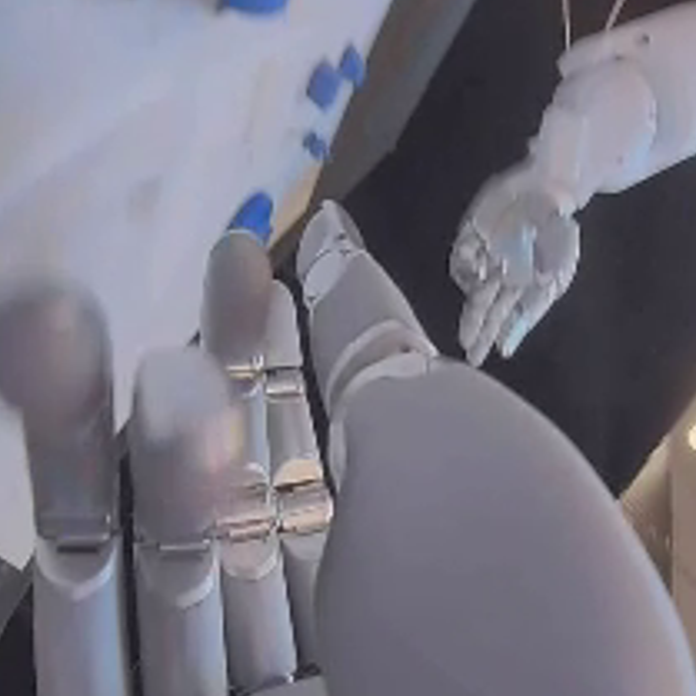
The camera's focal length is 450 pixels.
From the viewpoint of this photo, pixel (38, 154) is 12.3 cm away.
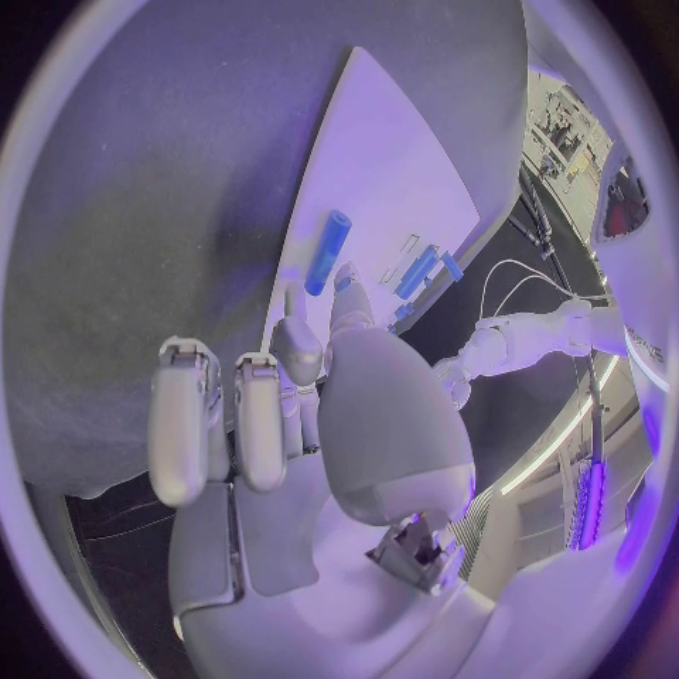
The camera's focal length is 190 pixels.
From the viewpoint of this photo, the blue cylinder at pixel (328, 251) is 11.1 cm away.
